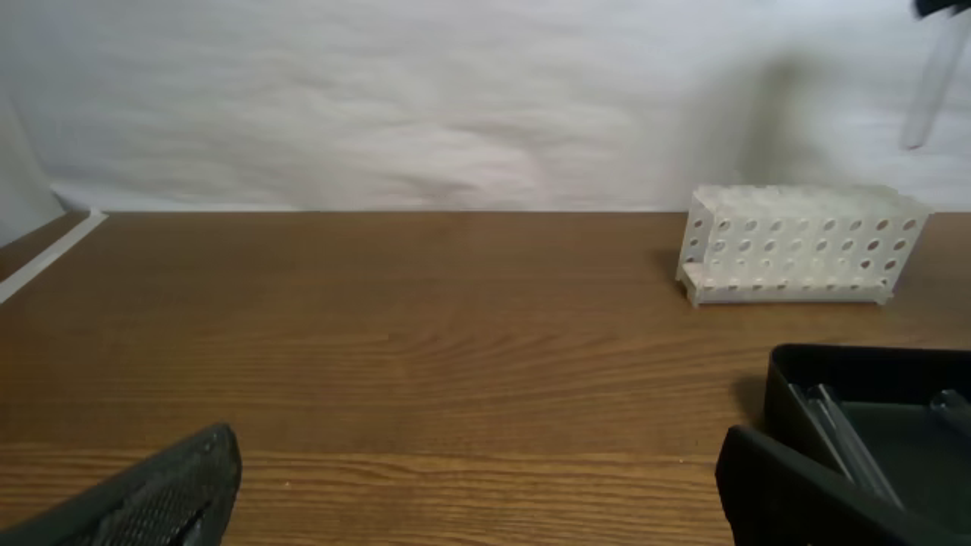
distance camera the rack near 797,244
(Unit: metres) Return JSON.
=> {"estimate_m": 0.426}
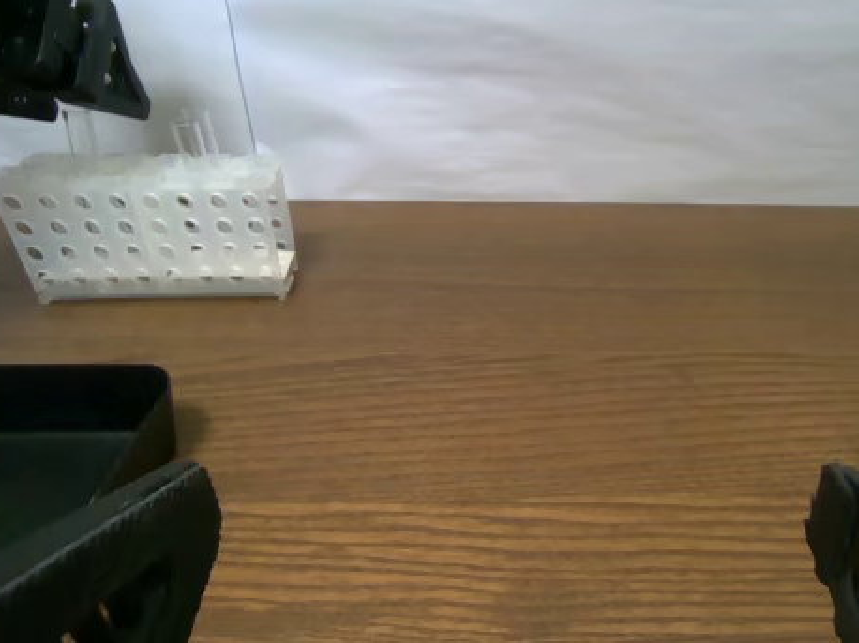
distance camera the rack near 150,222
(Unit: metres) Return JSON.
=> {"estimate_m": 0.415}
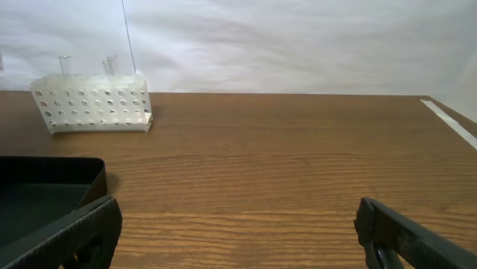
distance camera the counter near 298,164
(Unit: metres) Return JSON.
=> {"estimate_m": 0.392}
